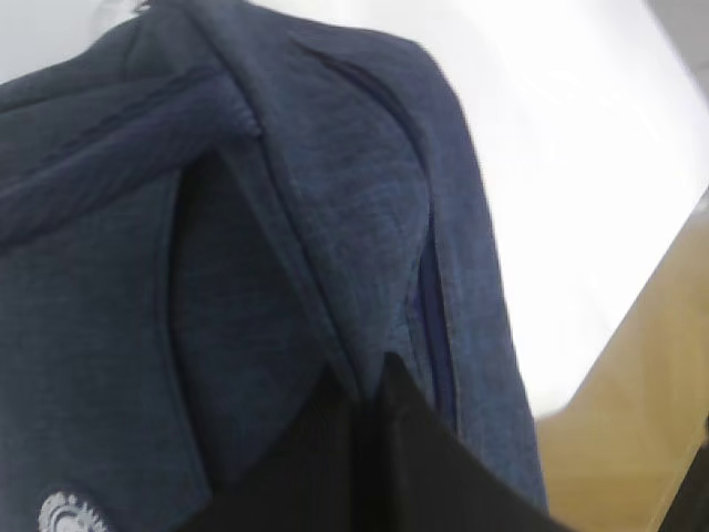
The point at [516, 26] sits 53 cm from the camera.
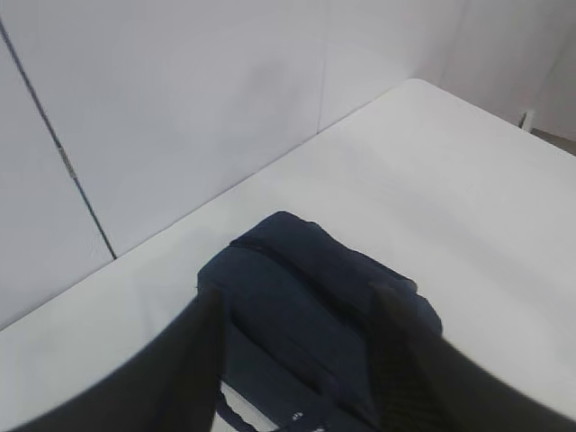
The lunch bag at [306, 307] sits 37 cm from the camera.
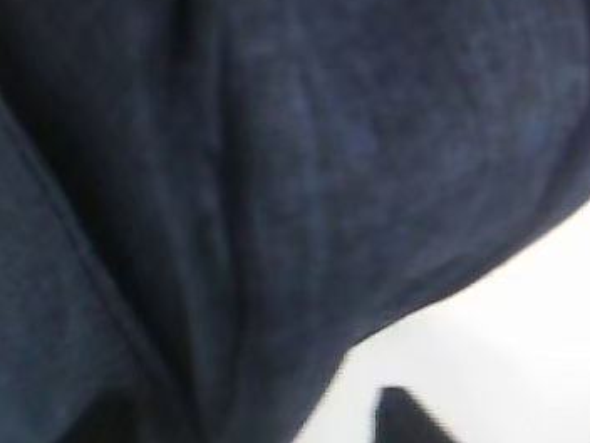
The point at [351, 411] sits 28 cm from the camera.
